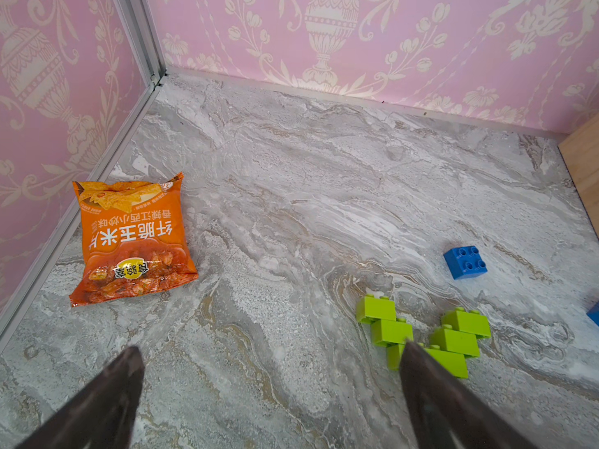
Suppose the wrist-camera picture is spun 180 degrees. Of the small green brick at (458,342) or the small blue brick at (463,260), which ends up closer to the image's top? The small green brick.
To centre the orange snack bag at (137,258) in the photo, should the camera be panned right or left? Left.
Poking the small blue brick at (463,260) so it moves toward the image's vertical centre line: left or right side? Right.
Dragging the small blue brick at (463,260) to the left in the image: away from the centre or toward the centre? Toward the centre.
